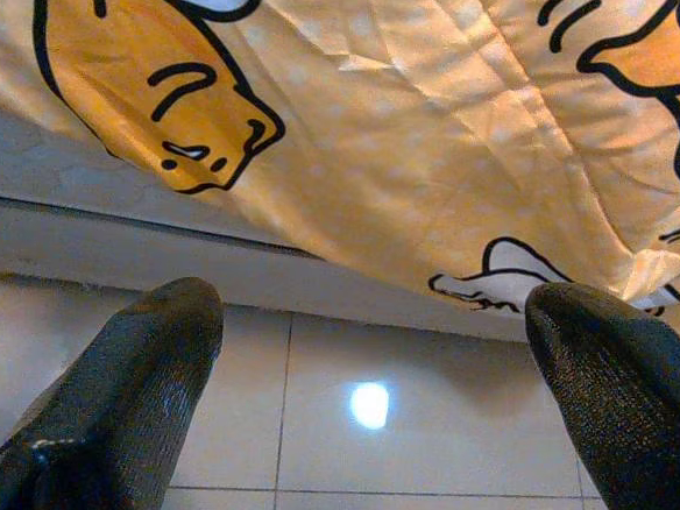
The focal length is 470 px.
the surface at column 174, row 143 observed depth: 0.283 metres
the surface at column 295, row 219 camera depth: 0.354 metres
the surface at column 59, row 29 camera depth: 0.231 metres
